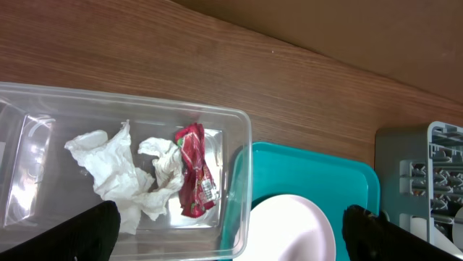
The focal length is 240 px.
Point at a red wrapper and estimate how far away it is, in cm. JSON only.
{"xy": [197, 193], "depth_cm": 34.3}
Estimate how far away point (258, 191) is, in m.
0.411
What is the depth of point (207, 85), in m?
0.418
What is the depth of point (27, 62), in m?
0.346
